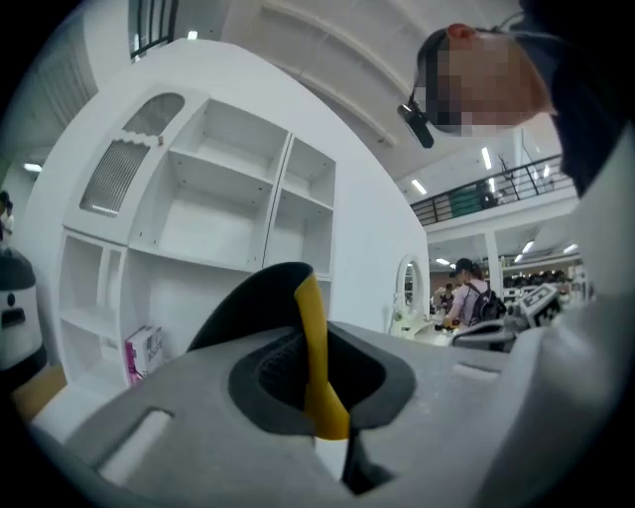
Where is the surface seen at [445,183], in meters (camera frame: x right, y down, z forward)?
(3.960, -2.156, 3.500)

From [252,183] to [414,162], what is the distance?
5495mm

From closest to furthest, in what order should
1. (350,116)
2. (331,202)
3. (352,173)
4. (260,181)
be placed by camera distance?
(260,181)
(331,202)
(352,173)
(350,116)

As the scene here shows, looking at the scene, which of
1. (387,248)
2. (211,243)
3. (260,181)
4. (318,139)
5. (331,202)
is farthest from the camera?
(387,248)

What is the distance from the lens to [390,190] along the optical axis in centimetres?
149.5

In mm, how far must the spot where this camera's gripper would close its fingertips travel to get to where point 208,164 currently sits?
569

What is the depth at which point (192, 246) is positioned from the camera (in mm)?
510

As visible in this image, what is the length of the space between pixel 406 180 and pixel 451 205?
174.3 cm

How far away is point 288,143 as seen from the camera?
0.56m

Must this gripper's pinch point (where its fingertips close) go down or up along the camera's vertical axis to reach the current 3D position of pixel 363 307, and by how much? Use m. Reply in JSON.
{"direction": "down", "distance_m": 0.335}

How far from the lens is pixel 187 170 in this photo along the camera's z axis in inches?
15.53

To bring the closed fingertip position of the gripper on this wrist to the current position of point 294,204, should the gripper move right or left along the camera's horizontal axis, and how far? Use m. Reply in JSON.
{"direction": "left", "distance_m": 0.108}

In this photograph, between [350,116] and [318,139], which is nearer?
[318,139]

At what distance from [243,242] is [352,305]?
76.3 centimetres

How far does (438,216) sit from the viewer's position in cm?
351.8

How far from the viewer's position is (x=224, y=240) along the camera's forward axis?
58.8 cm

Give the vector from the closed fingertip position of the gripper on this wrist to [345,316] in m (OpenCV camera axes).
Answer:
(0.176, 0.351, 0.798)

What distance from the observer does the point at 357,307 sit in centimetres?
97.9

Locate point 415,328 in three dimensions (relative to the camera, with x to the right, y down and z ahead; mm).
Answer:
(912, 706, 1157)

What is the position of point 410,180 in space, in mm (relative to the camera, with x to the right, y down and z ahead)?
(3102, -2435, 4218)

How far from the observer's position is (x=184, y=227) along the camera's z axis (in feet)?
1.62

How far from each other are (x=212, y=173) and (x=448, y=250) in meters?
5.81

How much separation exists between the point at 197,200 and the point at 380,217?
1.32m

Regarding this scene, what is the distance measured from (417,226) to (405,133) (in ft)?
13.19

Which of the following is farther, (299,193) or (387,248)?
(387,248)

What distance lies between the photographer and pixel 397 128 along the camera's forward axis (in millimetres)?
3509

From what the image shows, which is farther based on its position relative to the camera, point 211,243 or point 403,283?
point 403,283
